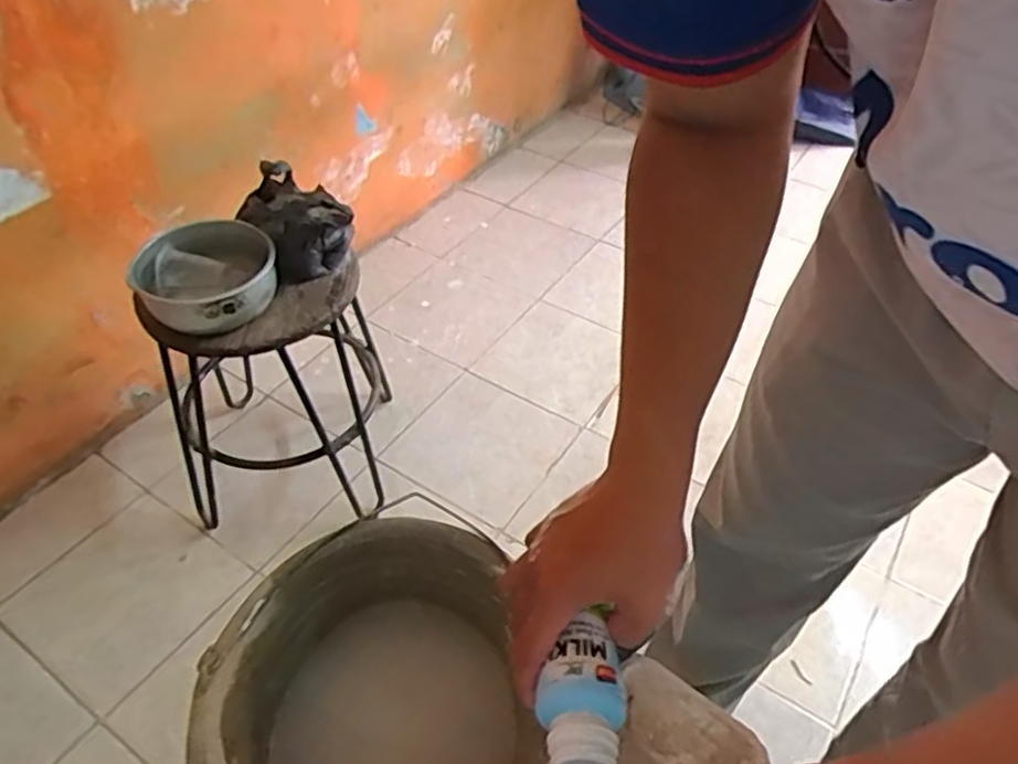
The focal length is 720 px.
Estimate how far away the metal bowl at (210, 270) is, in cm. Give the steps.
Edge pixels: (125, 278), (277, 278)
True size ≈ 21.7 cm
Size in the image = 277 - 125 = 152 px
Distance = focal length * true size / size in the image = 720 * 21.7 / 152 = 102.8 cm
